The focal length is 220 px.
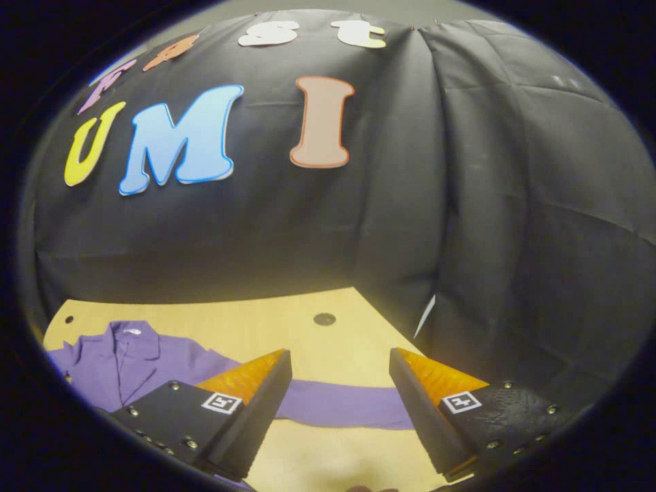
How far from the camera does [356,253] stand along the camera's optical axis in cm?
65.5

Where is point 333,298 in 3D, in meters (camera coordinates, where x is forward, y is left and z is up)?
(0.582, -0.013, -0.161)

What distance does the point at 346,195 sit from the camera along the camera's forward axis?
1.948ft

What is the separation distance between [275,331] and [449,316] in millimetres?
493

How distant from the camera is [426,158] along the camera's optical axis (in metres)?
0.575

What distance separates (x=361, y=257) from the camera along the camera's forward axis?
660 millimetres

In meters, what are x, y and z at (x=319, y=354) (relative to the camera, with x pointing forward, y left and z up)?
(0.368, 0.019, -0.232)

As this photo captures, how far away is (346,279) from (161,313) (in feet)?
1.859

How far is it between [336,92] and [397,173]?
0.334 m

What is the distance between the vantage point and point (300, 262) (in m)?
0.603

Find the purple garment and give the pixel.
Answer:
[131, 359]

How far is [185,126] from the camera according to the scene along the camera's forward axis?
1.265 ft

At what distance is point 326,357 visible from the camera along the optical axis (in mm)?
362

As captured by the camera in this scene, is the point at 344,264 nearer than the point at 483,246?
No

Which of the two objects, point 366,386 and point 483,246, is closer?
point 366,386

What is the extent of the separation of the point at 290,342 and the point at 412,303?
0.444 meters

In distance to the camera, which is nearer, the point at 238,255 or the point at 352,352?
the point at 352,352

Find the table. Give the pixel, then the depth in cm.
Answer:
(288,321), 47.5 cm

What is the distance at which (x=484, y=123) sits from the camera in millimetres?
417
